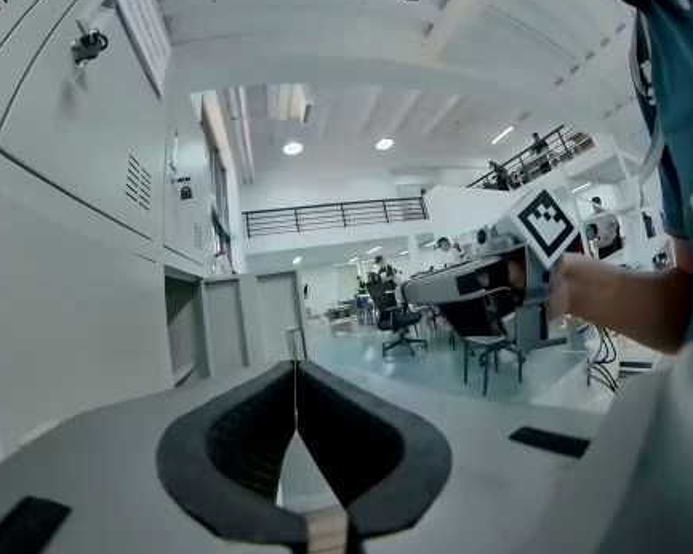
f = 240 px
depth at point [90, 157]:
0.4 ft.
depth to point [360, 180]:
19.0 ft.
distant one of point [87, 333], point [429, 63]:
Point [429, 63].
